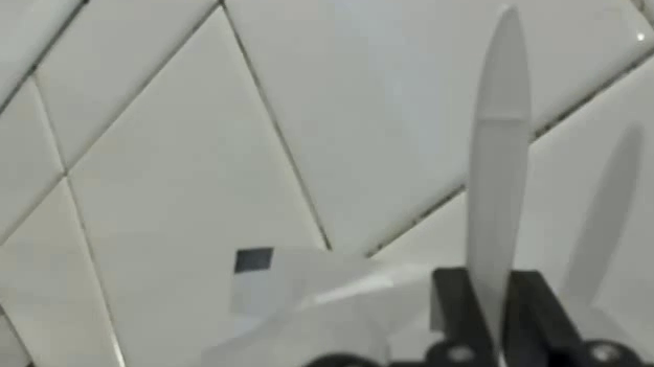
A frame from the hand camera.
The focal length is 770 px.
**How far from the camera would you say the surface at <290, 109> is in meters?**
0.259m.

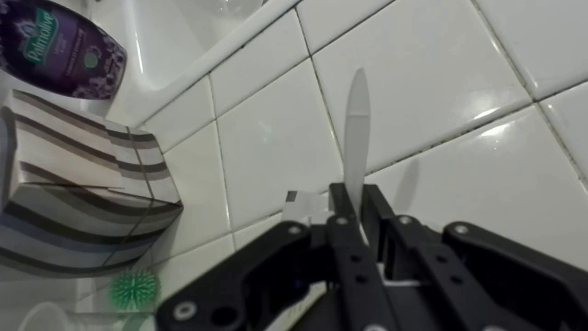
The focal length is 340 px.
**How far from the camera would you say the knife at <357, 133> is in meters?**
0.165m.

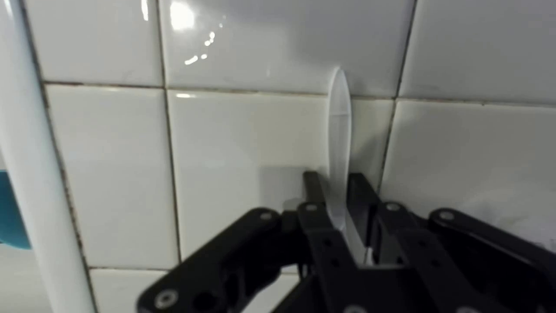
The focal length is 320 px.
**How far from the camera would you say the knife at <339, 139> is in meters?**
0.165m.

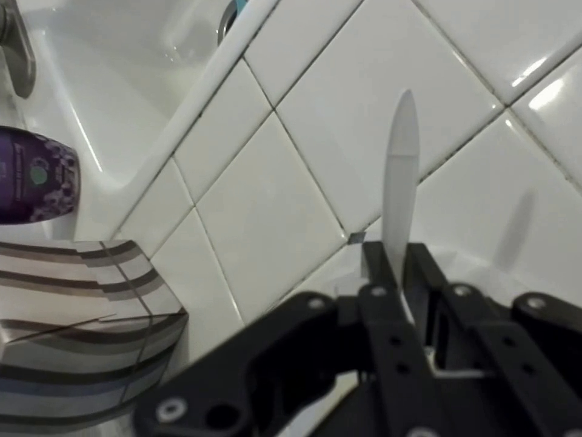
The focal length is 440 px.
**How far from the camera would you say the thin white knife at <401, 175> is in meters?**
0.162m.

